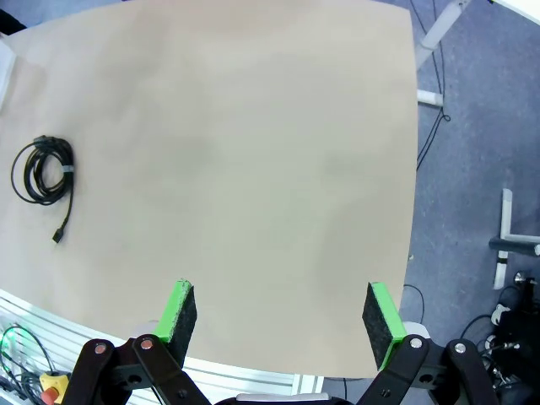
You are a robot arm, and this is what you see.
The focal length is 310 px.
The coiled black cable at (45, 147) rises 4 cm from the table.
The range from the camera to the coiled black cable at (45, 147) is 42 cm.
